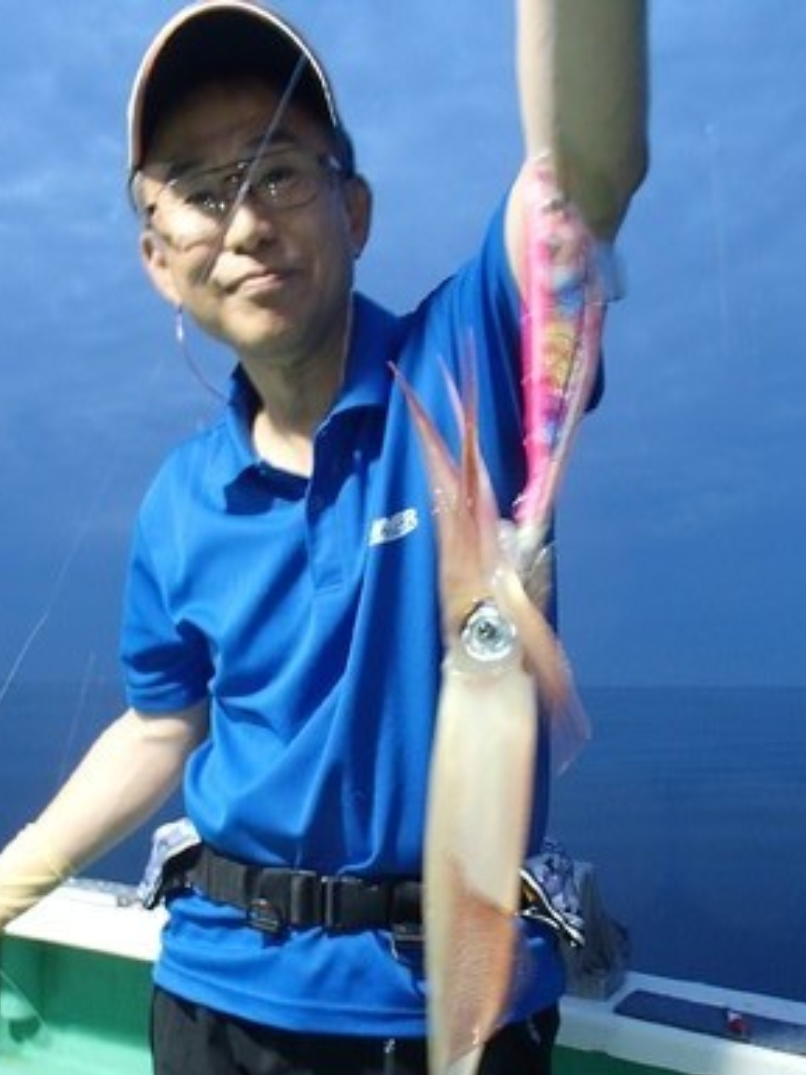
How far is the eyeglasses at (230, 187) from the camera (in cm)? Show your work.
Edge pixels: (144, 225), (337, 160)
Actual size ~ 16.5 cm
Size in pixels = sqrt((337 - 144)**2 + (225 - 160)**2) = 204 px
Focal length ~ 1090 px
Distance = focal length * actual size / size in pixels = 1090 * 16.5 / 204 = 88.2 cm
